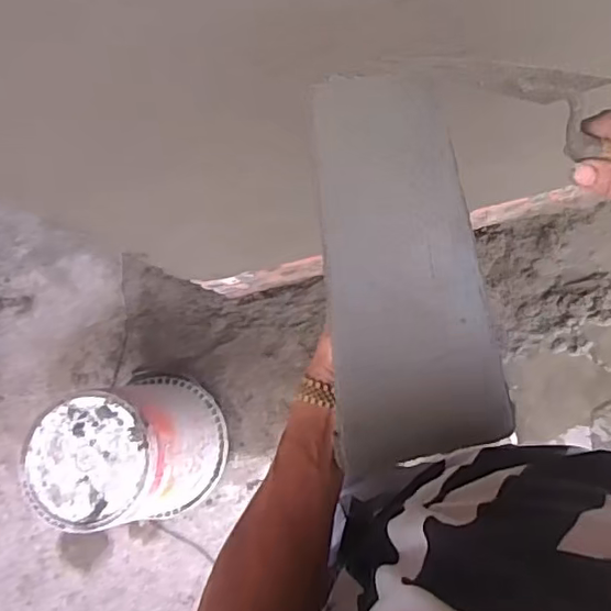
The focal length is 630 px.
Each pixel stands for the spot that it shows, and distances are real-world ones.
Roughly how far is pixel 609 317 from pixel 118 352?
3.890 ft

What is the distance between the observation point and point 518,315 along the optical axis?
1437 mm

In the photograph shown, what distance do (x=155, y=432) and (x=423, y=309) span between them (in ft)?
2.919

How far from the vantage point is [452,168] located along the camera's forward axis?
0.457 meters

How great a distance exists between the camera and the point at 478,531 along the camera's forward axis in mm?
388

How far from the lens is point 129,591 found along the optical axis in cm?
152.3

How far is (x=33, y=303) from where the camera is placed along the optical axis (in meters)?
1.707

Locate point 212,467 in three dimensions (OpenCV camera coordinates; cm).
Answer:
(-19.1, 35.5, 147.0)

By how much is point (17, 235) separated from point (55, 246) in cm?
10.4

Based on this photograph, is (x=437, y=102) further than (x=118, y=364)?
No

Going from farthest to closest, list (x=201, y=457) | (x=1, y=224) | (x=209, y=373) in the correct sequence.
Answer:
(x=1, y=224)
(x=209, y=373)
(x=201, y=457)

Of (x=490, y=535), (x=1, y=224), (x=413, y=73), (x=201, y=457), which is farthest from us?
(x=1, y=224)

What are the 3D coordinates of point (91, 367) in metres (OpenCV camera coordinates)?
(-0.498, 0.144, 1.637)

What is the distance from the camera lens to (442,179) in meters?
0.457

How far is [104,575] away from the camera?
1.539 metres

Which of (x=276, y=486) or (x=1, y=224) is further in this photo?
(x=1, y=224)

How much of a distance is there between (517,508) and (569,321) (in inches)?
43.11

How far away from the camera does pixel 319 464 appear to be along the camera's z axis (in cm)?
48.8

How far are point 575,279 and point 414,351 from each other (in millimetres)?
1119

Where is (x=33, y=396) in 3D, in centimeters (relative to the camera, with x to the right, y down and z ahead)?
(-64.5, 21.5, 168.3)

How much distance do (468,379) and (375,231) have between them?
0.432ft

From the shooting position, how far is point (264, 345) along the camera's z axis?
5.004ft
